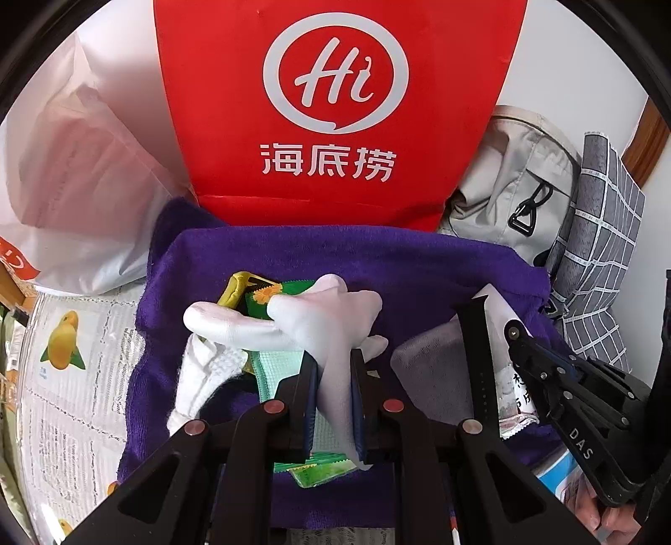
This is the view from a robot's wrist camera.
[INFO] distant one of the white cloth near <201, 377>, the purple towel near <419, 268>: the purple towel
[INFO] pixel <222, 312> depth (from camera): 126 mm
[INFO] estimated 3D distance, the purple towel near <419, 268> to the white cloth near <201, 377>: 198 mm
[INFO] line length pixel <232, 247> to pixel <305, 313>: 113 mm
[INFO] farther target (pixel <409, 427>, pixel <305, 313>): pixel <305, 313>
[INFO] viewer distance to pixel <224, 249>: 193 mm
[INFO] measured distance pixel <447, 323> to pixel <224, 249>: 187 mm
